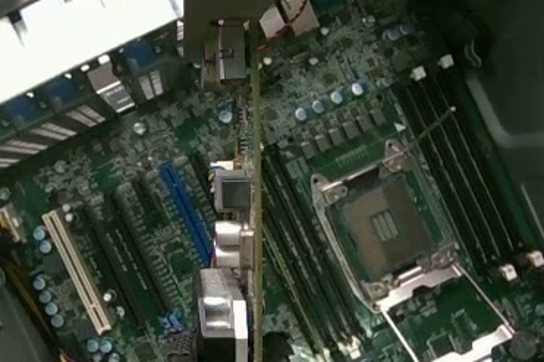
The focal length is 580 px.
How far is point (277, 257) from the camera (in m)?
0.385
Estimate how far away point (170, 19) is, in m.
0.237
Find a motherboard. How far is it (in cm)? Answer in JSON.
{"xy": [405, 266], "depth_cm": 38.6}
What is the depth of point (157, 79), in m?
0.318
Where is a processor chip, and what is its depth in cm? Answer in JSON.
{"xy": [381, 219], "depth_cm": 38.7}
